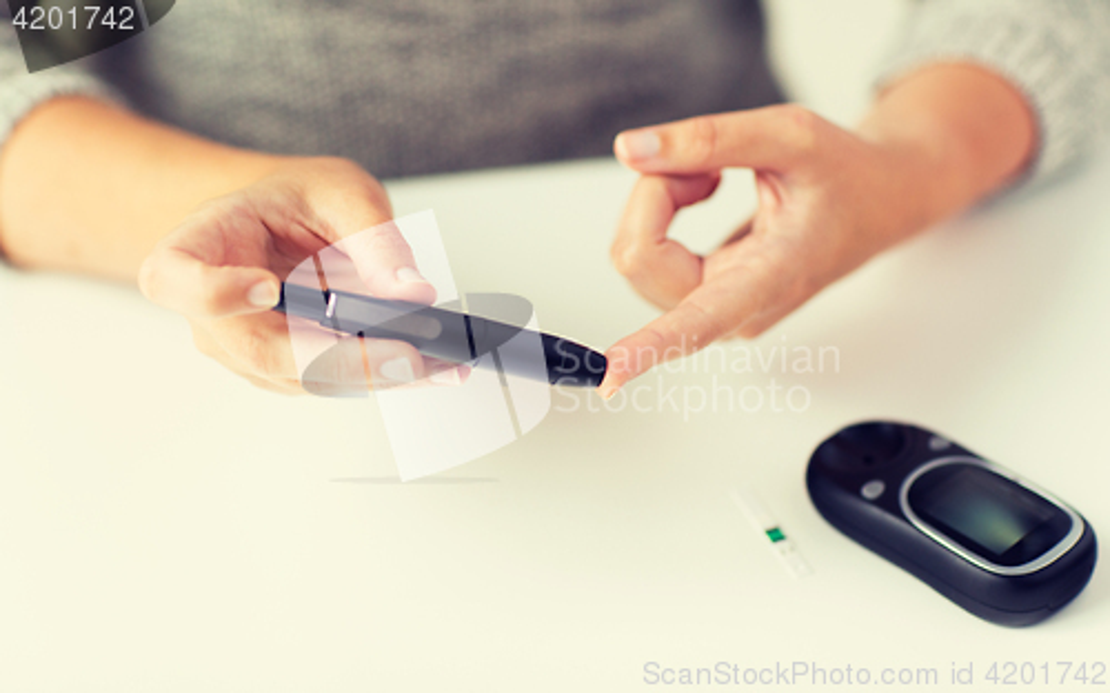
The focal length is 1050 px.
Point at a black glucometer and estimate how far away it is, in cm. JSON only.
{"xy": [953, 520], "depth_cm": 30.1}
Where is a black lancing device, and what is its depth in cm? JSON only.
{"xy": [447, 336], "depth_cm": 30.2}
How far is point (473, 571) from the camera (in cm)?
31.1
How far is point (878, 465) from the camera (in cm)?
32.2
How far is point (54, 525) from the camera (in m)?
0.334
